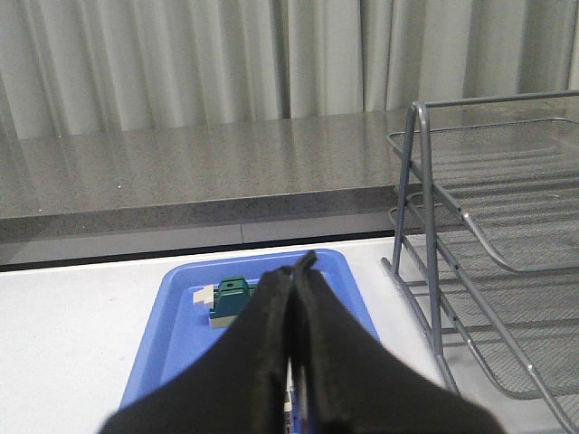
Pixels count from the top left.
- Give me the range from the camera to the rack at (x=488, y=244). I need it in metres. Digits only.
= 0.364
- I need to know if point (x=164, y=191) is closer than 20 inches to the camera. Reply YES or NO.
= NO.
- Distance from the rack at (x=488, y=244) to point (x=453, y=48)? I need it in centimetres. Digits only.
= 102.4
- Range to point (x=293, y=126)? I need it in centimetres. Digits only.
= 119.4
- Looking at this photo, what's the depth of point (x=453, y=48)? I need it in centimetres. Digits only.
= 123.6
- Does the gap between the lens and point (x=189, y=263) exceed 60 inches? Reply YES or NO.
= NO.
